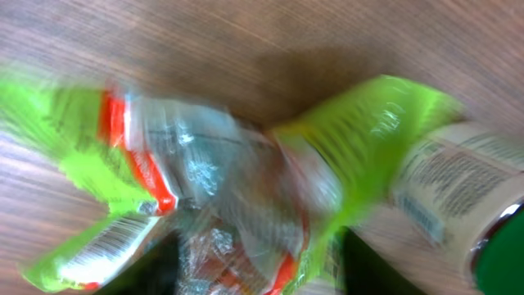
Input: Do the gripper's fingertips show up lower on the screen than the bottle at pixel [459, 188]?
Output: yes
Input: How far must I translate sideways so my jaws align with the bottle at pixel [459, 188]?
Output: 9 cm right
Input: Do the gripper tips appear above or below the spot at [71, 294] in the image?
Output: above
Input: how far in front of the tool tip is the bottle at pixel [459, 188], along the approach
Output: ~2 cm
